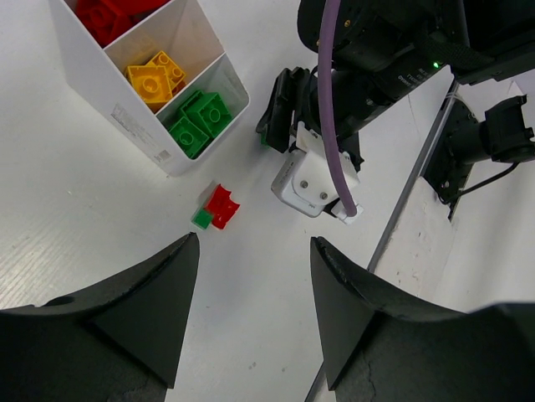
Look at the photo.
In the image, the sideways direction away from the white container tray at (177, 29) for the gripper is right.
Looking at the green brick at (192, 140), you'd find the gripper off to the right in this shot.
The vertical direction in the picture that takes the white container tray at (177, 29) to the green brick at (192, 140) is down.
Sliding the green brick at (192, 140) over to the green lego at (203, 218) would move it in the image in this vertical direction: down.
To line up with the gripper, the green lego at (203, 218) must be moved to the right in this image.
